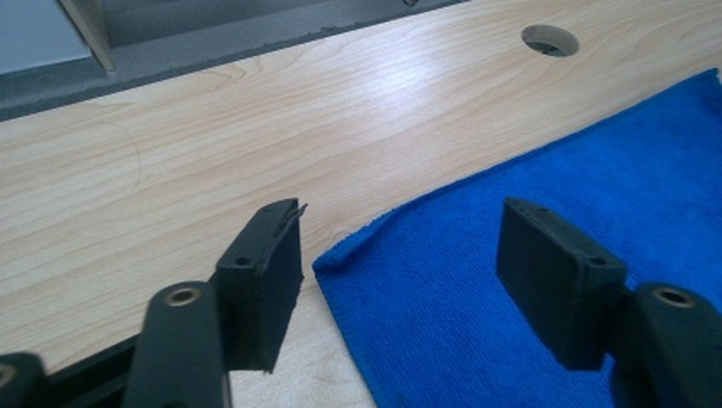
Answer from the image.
Q: Pixel (x=373, y=245) — depth?
A: 8.9 cm
B: 19.2 cm
C: 13.1 cm
A: B
Q: which of pixel (x=278, y=335) and pixel (x=523, y=339) does the camera see from farther away
A: pixel (x=523, y=339)
B: pixel (x=278, y=335)
A: A
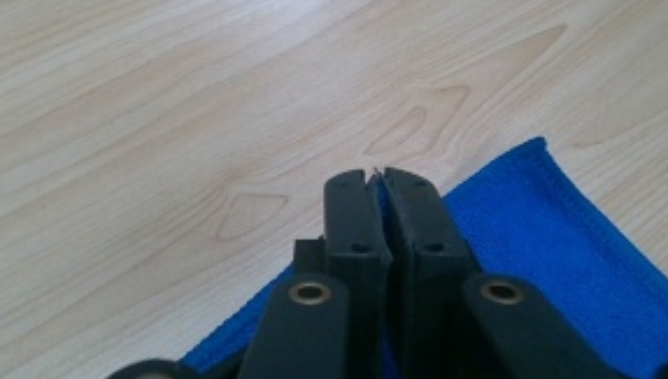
Q: Pixel (x=43, y=266) — depth?
A: 9.6 cm
B: 17.3 cm
C: 5.3 cm
D: 3.0 cm
A: B
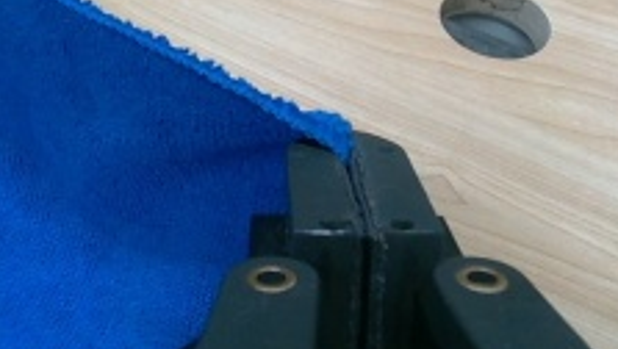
Q: Pixel (x=12, y=120) — depth?
A: 4.5 cm
B: 20.5 cm
C: 9.6 cm
A: B
